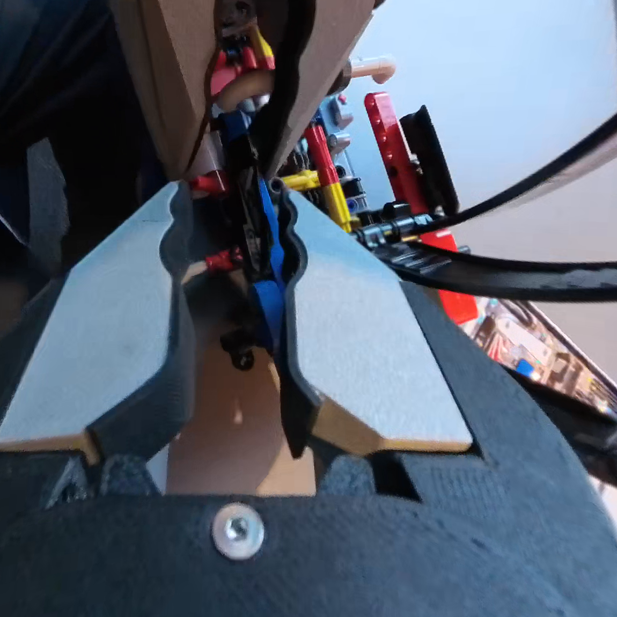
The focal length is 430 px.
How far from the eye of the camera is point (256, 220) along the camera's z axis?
0.496ft

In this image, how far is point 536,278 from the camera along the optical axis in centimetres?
11.8

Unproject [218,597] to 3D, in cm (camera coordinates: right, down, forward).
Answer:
(-1.0, 2.9, 5.0)

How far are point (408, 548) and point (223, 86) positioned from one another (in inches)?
5.97

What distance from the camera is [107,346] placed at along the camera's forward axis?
0.246 feet

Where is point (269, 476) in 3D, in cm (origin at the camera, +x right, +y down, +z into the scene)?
(-2.0, 6.8, 19.7)

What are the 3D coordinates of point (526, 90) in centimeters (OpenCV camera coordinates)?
(14.0, -14.7, 29.1)

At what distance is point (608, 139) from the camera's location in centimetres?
11.2

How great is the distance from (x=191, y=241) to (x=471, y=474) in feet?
0.462

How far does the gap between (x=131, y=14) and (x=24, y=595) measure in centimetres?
12.4

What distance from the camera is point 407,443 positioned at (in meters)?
0.071

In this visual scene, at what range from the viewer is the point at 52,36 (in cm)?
25.1

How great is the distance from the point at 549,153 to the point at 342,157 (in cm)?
15.7

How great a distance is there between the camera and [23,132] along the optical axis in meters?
0.249

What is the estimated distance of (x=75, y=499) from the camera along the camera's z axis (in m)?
0.062

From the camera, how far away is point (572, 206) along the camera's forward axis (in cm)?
29.7
